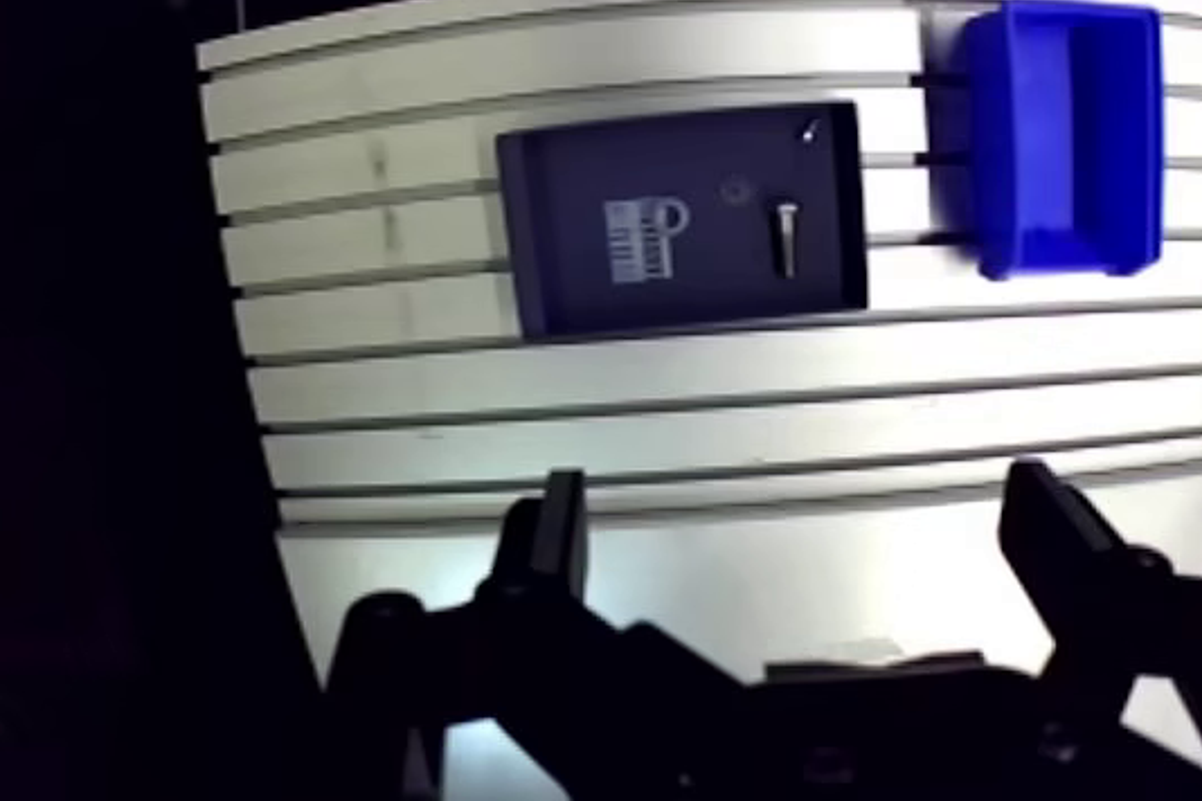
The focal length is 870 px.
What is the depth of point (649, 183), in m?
0.507
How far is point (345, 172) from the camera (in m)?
0.514
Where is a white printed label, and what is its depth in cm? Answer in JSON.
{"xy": [642, 221], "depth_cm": 51.5}
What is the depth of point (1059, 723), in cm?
8.1
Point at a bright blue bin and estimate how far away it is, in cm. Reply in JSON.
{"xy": [1063, 57], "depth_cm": 47.7}
